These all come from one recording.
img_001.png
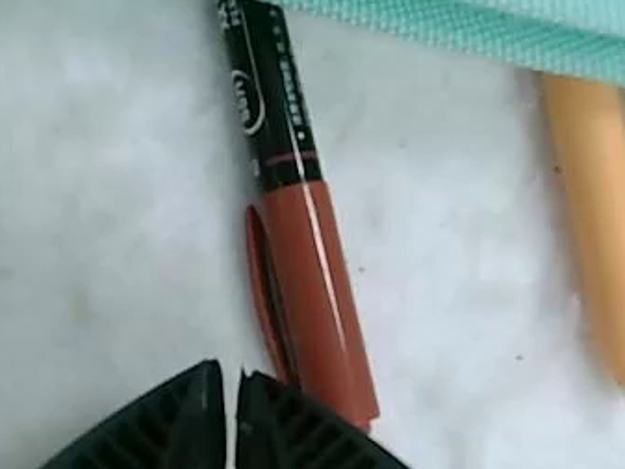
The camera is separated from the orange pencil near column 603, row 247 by 0.178 metres.
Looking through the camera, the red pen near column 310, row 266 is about 0.161 metres away.
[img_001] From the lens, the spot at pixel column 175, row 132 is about 0.167 metres away.
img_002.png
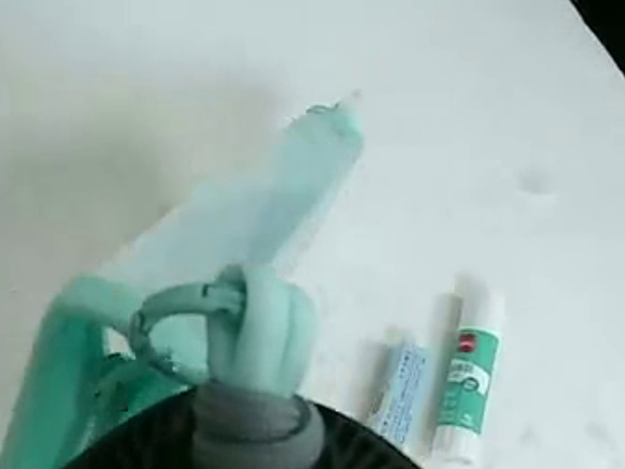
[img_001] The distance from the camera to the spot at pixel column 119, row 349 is 0.160 metres.
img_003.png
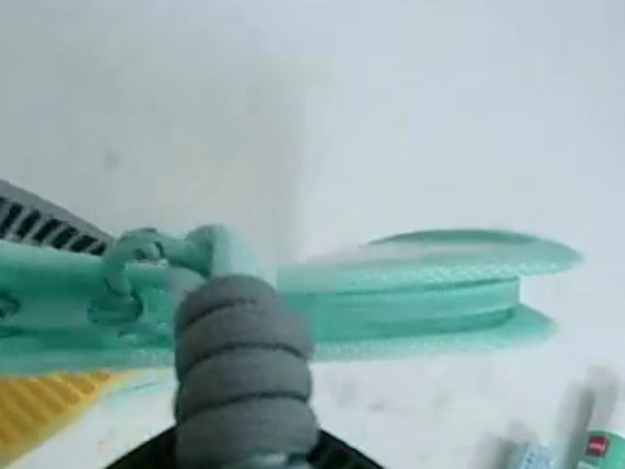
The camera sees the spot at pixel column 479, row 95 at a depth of 0.419 metres.
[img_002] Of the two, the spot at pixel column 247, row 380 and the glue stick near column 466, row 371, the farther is the glue stick near column 466, row 371.
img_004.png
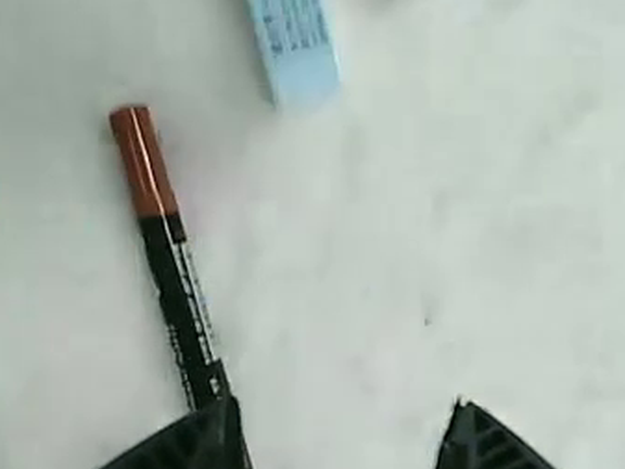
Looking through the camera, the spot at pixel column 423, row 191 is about 0.210 metres away.
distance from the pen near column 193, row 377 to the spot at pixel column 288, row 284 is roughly 0.033 metres
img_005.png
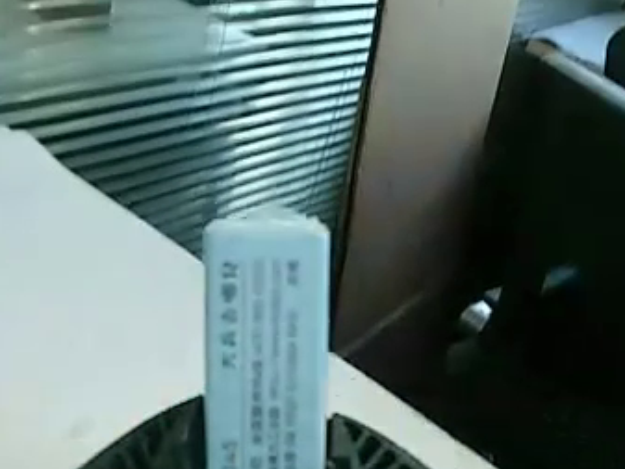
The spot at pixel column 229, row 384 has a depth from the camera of 0.123 metres.
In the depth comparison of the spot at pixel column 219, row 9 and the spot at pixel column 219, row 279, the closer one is the spot at pixel column 219, row 279.
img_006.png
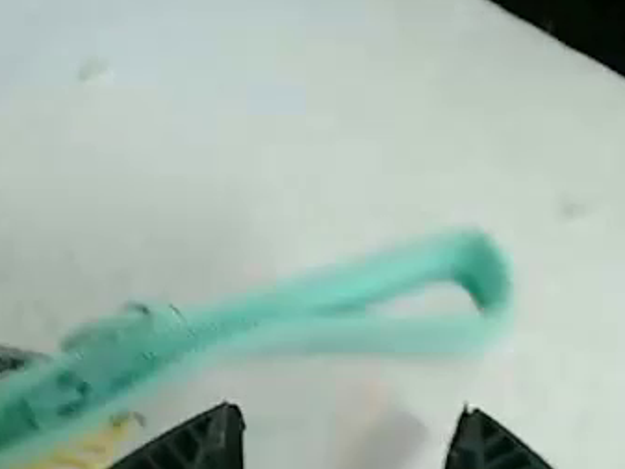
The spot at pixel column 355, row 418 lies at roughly 0.389 metres from the camera.
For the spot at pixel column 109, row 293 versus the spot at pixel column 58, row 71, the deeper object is the spot at pixel column 58, row 71.
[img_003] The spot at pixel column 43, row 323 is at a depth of 0.136 metres.
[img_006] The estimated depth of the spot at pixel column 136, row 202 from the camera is 0.444 metres.
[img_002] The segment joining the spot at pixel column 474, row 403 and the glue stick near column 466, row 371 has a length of 0.016 metres.
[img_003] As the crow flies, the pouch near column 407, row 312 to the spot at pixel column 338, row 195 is 0.241 metres.
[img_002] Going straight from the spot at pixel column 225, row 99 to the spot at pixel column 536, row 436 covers 0.224 metres.
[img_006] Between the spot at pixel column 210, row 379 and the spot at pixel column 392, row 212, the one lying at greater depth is the spot at pixel column 392, row 212.
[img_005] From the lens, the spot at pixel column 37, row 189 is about 0.735 metres away.
